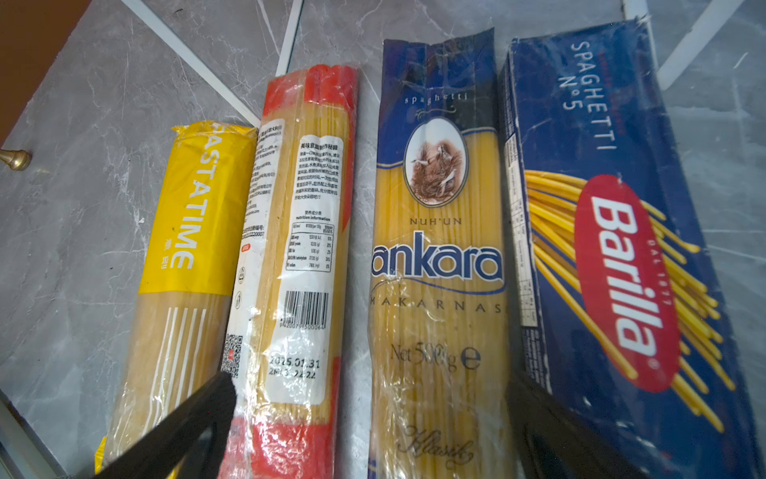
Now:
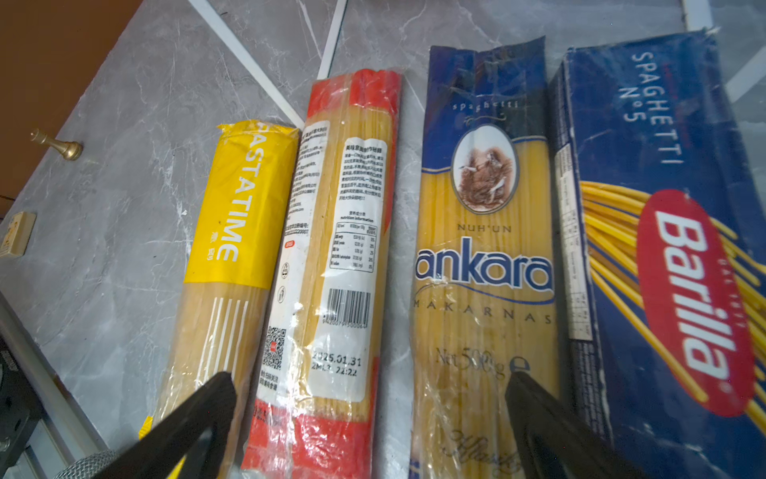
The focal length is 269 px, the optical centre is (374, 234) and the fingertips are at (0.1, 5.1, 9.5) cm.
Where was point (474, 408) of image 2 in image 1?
[428, 402]
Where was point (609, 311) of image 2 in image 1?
[551, 297]
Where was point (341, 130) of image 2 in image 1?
[296, 128]
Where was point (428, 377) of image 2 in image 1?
[383, 374]
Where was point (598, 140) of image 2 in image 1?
[540, 129]
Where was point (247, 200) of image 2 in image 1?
[203, 205]
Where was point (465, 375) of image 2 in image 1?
[419, 370]
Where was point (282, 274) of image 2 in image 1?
[239, 278]
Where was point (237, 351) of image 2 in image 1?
[195, 362]
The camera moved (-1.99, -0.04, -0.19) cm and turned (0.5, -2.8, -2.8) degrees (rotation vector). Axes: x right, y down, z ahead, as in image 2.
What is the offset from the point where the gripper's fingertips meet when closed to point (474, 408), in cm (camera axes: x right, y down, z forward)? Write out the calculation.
Same point in image 1: (428, 402)
Lens distortion: small
With the camera's turn undone = (428, 402) rotated by (-0.5, 2.8, 2.8) degrees = (434, 410)
Shift in x = 434 - 474 = -40 px
Pixels from centre = 434 - 374 = 60 px
Depth = (focal length · move right - pixels from centre · move ahead) / shift = (269 · (-1.99) - 60 · (-0.19)) / (-40) = (-535.31 - (-11.4)) / (-40) = -523.91 / (-40) = 13.1 cm
Right of the camera ≈ 4.9 cm
Down from the camera ≈ 7.9 cm
From the fingertips = (right, down, depth) - fingertips = (4.9, 7.9, 13.1) - (0.1, 5.1, 9.5) = (4.8, 2.8, 3.6) cm
If I closed now, would that point be between the fingertips? no
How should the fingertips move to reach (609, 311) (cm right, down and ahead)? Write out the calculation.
Same point in image 1: (551, 297)
Lens distortion: small
With the camera's turn undone = (551, 297) rotated by (-0.5, 2.8, 2.8) degrees = (567, 311)
Shift in x = 567 - 609 = -42 px
Pixels from centre = 567 - 374 = 193 px
Depth = (focal length · move right - pixels from centre · move ahead) / shift = (269 · (-1.99) - 193 · (-0.19)) / (-42) = (-535.31 - (-36.67)) / (-42) = -498.64 / (-42) = 11.9 cm
Right of the camera ≈ 10.4 cm
Down from the camera ≈ 3.2 cm
From the fingertips = (right, down, depth) - fingertips = (10.4, 3.2, 11.9) - (0.1, 5.1, 9.5) = (10.3, -1.9, 2.4) cm
If I closed now, would that point be between the fingertips? no
